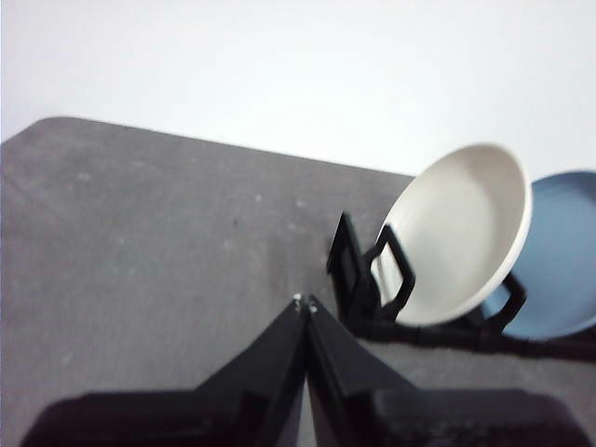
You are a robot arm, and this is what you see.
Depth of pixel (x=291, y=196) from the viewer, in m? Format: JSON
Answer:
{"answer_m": 0.662}
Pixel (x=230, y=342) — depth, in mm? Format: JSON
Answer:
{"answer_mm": 384}
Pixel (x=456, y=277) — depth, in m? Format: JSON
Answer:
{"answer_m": 0.419}
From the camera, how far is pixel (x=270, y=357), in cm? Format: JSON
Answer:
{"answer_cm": 9.1}
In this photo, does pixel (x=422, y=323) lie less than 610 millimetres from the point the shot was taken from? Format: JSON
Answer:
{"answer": true}
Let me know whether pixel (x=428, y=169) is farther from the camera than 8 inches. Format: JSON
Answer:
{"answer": true}
